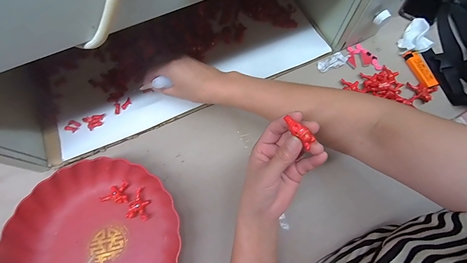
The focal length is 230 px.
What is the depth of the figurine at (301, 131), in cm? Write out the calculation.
Endpoints: (283, 117), (309, 149)
Real span ~ 4.3 cm
Span in pixels = sqrt((309 - 283)**2 + (149 - 117)**2) = 41 px
Depth = focal length * real span / span in pixels = 230 * 4.3 / 41 = 24.1 cm
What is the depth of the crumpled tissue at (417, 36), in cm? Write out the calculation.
Endpoints: (418, 18), (418, 52)
Real span ~ 6.8 cm
Span in pixels = 52 - 18 = 34 px
Depth = focal length * real span / span in pixels = 230 * 6.8 / 34 = 46.0 cm
